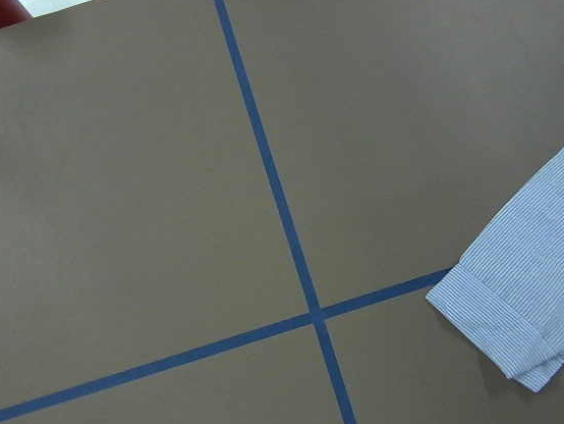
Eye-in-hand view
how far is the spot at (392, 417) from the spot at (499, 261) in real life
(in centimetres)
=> 16.6 centimetres.
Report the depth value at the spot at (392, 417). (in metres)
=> 0.393 metres.
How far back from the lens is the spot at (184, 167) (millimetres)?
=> 469 millimetres.
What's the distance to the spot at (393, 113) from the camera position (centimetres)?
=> 46.6 centimetres.
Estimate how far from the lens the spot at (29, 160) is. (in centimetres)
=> 48.6 centimetres.
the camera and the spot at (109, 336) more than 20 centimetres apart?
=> Yes.
